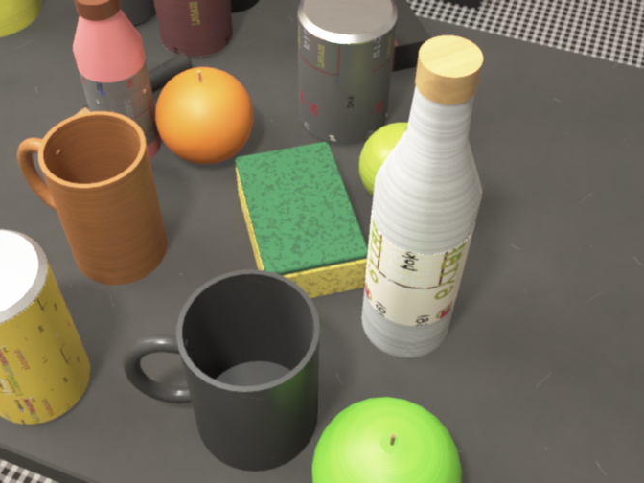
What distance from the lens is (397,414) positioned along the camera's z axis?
1.470 ft

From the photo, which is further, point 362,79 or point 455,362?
point 362,79

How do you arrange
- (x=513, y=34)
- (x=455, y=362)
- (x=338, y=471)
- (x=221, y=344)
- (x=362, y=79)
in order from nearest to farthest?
1. (x=338, y=471)
2. (x=221, y=344)
3. (x=455, y=362)
4. (x=362, y=79)
5. (x=513, y=34)

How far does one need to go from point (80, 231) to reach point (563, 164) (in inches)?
14.93

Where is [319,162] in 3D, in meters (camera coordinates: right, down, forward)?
(-0.002, -0.058, 0.608)

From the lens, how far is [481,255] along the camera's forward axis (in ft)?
2.00

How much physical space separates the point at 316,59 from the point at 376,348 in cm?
21.8

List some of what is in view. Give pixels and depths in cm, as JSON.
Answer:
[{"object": "can", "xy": [9, 324], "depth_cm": 43.3}, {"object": "mug", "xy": [103, 212], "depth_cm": 52.5}, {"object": "bottle", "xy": [425, 207], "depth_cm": 43.9}]

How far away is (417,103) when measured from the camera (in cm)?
40.7

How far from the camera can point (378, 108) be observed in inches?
25.80

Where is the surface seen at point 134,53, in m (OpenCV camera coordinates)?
(-0.134, -0.134, 0.586)

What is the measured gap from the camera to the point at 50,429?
0.52 m

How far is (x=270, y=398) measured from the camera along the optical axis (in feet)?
1.42

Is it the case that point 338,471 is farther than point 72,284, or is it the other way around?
point 72,284

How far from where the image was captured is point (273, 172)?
0.60 metres

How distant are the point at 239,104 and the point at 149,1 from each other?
0.654ft

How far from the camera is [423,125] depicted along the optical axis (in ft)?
1.35

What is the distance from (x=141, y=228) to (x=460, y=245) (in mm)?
219
